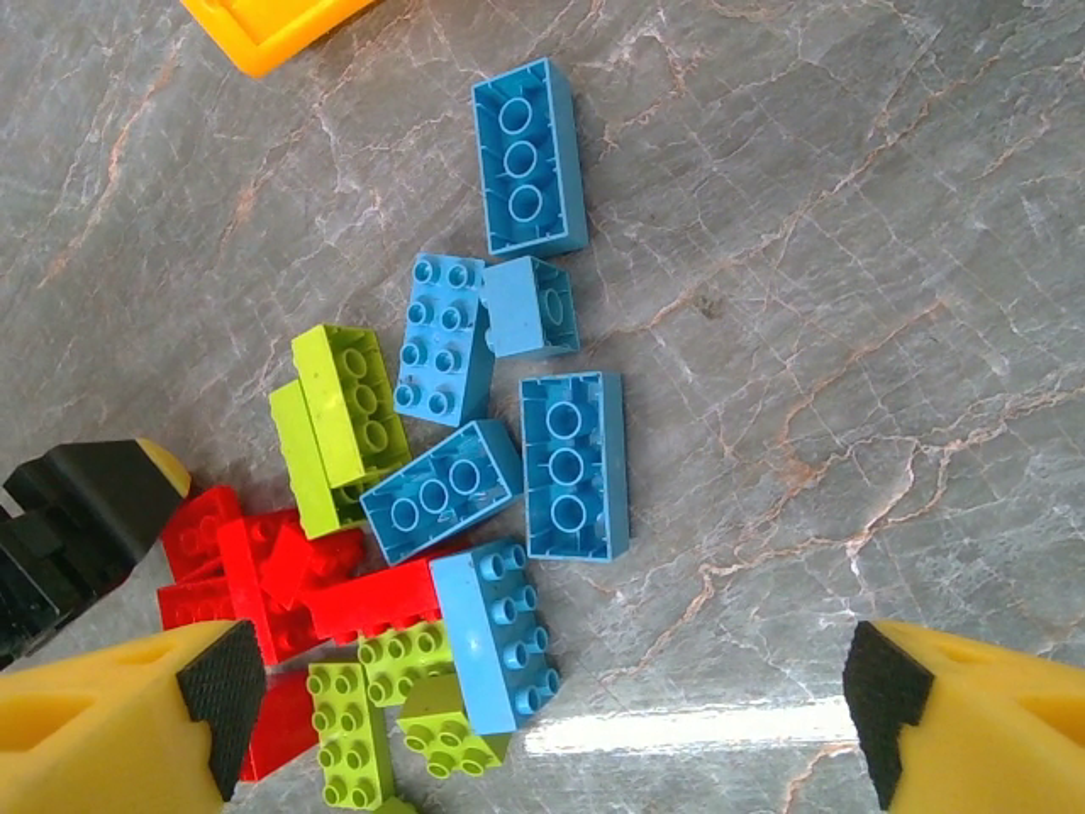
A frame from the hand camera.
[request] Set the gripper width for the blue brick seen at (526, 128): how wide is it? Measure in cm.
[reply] Just about 3.5 cm.
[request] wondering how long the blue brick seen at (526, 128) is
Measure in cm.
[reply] I'd put the blue brick seen at (526, 128) at 6.7 cm.
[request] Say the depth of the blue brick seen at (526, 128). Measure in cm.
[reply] Looks like 23.4 cm.
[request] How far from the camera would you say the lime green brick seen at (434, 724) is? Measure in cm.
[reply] Around 24.4 cm.
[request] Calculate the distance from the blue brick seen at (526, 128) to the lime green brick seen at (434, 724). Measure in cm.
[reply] Around 22.0 cm.
